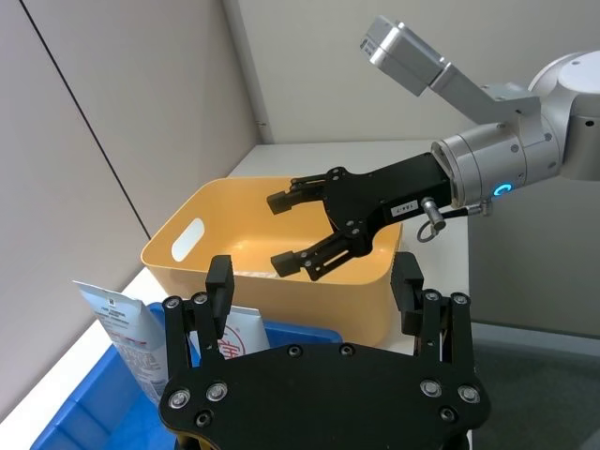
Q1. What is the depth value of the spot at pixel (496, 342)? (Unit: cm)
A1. approx. 119.3 centimeters

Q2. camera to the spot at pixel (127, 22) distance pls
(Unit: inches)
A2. approx. 22.2 inches

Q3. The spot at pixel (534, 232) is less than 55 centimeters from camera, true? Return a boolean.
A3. false

